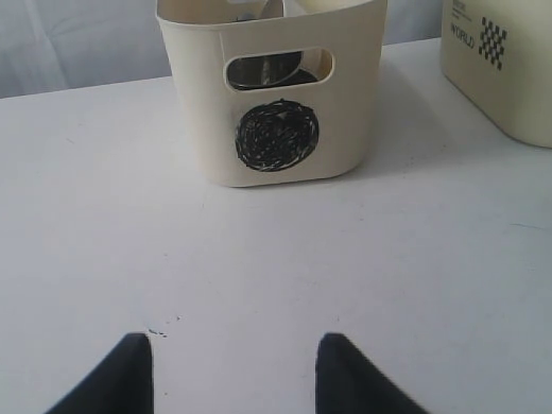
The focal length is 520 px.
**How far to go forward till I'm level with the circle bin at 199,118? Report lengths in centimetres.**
28.9 centimetres in the pointing direction.

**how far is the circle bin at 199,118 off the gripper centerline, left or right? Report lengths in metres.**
For the circle bin at 199,118: 0.023 metres left.

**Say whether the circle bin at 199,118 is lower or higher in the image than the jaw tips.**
The circle bin at 199,118 is higher in the image.

